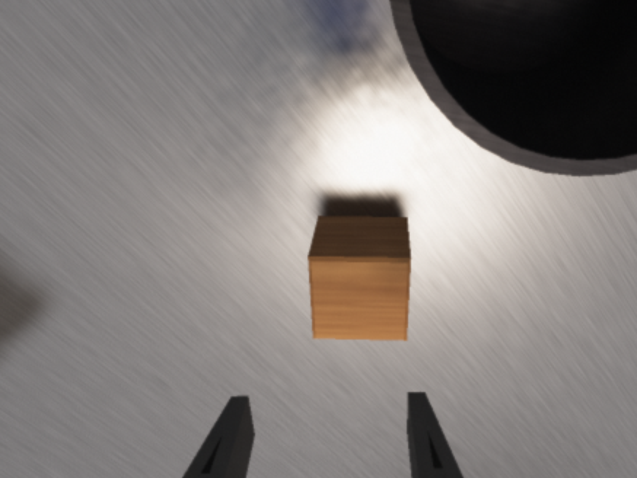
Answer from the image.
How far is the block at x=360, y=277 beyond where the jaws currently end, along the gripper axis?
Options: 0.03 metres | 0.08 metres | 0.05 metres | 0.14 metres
0.05 metres
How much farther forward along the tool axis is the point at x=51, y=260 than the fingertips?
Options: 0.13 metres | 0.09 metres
0.09 metres
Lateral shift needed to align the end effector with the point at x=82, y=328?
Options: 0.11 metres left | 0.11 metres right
0.11 metres left
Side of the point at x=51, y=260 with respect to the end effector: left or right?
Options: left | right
left
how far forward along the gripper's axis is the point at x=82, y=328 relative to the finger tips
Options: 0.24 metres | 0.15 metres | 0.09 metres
0.09 metres
